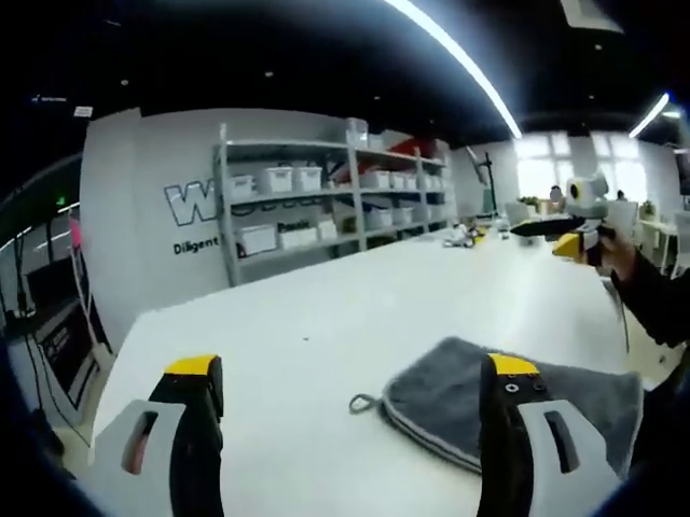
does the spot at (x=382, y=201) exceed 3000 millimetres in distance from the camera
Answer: Yes.
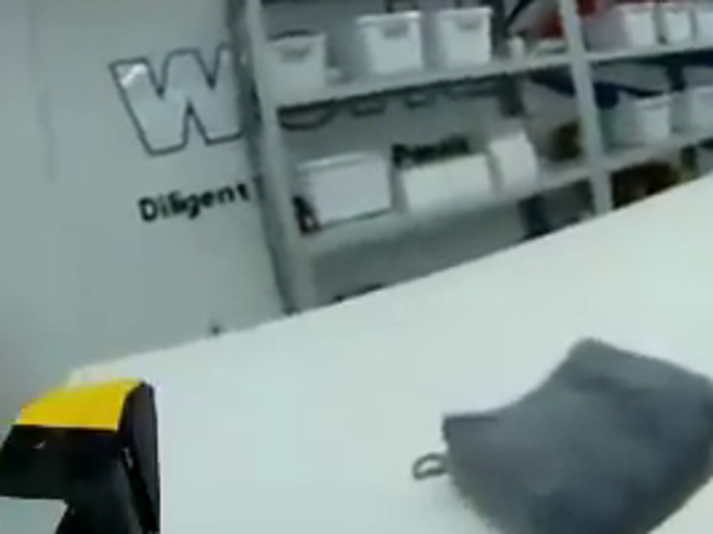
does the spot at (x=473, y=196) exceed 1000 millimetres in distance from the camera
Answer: Yes.
